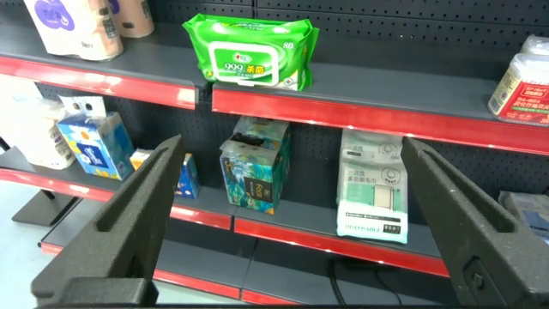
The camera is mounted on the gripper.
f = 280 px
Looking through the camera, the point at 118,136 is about 30.3 inches away.
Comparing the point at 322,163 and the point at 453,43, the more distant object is the point at 322,163.
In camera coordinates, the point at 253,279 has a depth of 37.9 inches.
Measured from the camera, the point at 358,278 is 38.9 inches away.
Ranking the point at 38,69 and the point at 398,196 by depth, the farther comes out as the point at 398,196.
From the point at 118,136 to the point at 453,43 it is 33.8 inches.
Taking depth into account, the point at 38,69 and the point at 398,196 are 33.1 inches apart.
